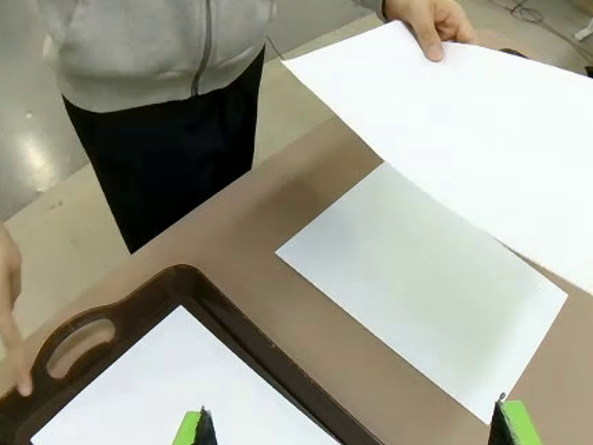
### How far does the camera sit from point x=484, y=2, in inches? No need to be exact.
116 in

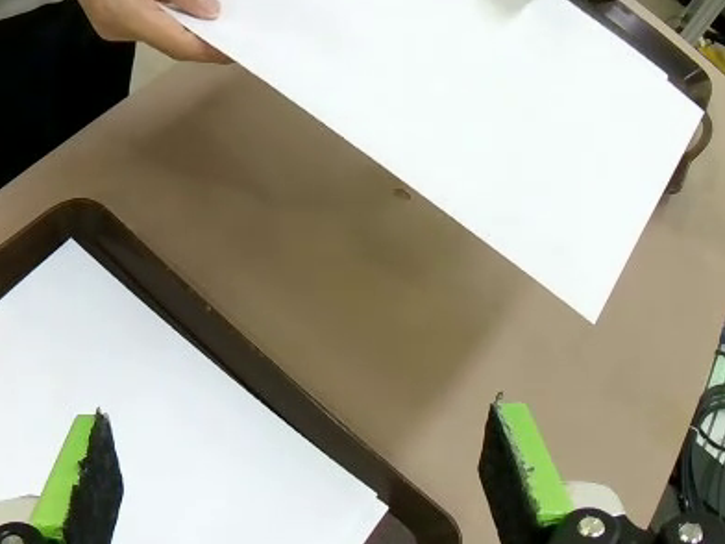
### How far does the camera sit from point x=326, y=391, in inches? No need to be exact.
19 in

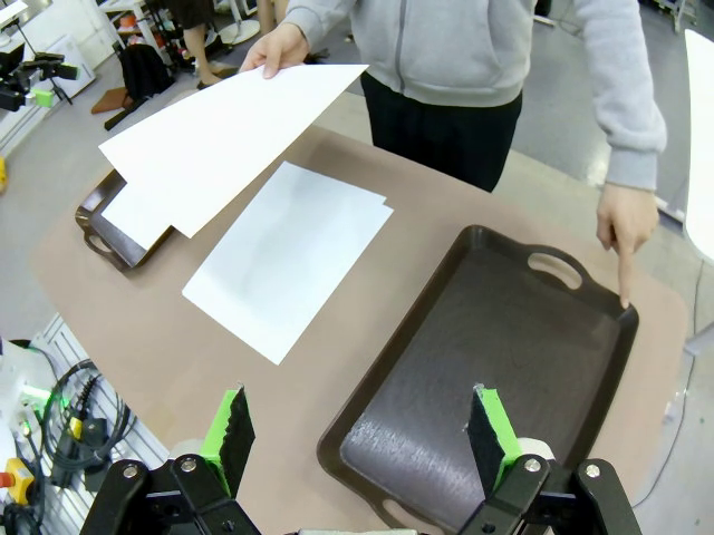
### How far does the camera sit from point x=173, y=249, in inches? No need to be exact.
25 in

